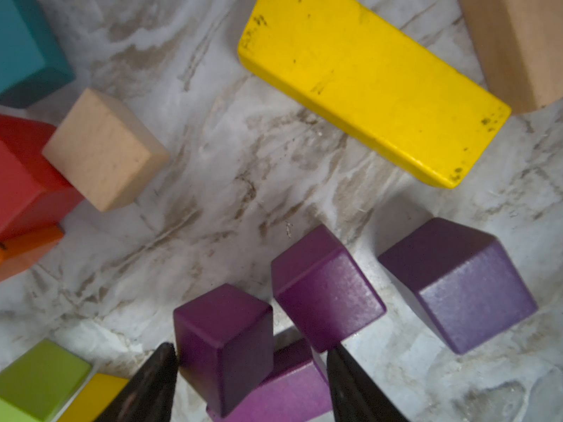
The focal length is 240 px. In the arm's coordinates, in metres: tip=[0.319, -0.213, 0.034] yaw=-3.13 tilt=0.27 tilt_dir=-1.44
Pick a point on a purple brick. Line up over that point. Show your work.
Purple brick: pixel (224, 321)
Going straight down, the gripper lands at: (252, 353)
Gap right in the picture ≈ -0.010 m
Gap up in the picture ≈ 0.018 m
Picture right, in the arm's axes = (cos(yaw), sin(yaw)) = (cos(-3.13), sin(-3.13)) = (-1.000, -0.012)
Picture up, in the arm's axes = (-sin(yaw), cos(yaw)) = (0.012, -1.000)
Move = gap right × picture right + gap up × picture up = -0.010 × (-1.000, -0.012) + 0.018 × (0.012, -1.000) = (0.010, -0.018) m
Target = tip + move = (0.319, -0.213) + (0.010, -0.018) = (0.329, -0.231) m
Distance to move = √(0.010² + (-0.018)²) = 0.021 m
Lined up before moving (within 0.02 m)? 0.021 ≥ 0.02, so no
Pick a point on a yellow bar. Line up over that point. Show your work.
Yellow bar: pixel (320, 47)
Going straight down, the gripper lands at: (252, 353)
Gap right in the picture ≈ 0.022 m
Gap up in the picture ≈ 0.105 m
Picture right, in the arm's axes = (cos(yaw), sin(yaw)) = (cos(-3.13), sin(-3.13)) = (-1.000, -0.012)
Picture up, in the arm's axes = (-sin(yaw), cos(yaw)) = (0.012, -1.000)
Move = gap right × picture right + gap up × picture up = 0.022 × (-1.000, -0.012) + 0.105 × (0.012, -1.000) = (-0.021, -0.105) m
Target = tip + move = (0.319, -0.213) + (-0.021, -0.105) = (0.298, -0.318) m
Distance to move = √((-0.021)² + (-0.105)²) = 0.107 m
Lined up before moving (within 0.02 m)? 0.107 ≥ 0.02, so no
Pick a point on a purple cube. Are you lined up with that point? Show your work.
Purple cube: pixel (466, 292)
Going straight down, the gripper lands at: (252, 353)
Gap right in the picture ≈ 0.071 m
Gap up in the picture ≈ 0.030 m
Picture right, in the arm's axes = (cos(yaw), sin(yaw)) = (cos(-3.13), sin(-3.13)) = (-1.000, -0.012)
Picture up, in the arm's axes = (-sin(yaw), cos(yaw)) = (0.012, -1.000)
Move = gap right × picture right + gap up × picture up = 0.071 × (-1.000, -0.012) + 0.030 × (0.012, -1.000) = (-0.071, -0.031) m
Target = tip + move = (0.319, -0.213) + (-0.071, -0.031) = (0.248, -0.244) m
Distance to move = √((-0.071)² + (-0.031)²) = 0.077 m
Lined up (within 0.02 m)? 0.077 ≥ 0.02, so no
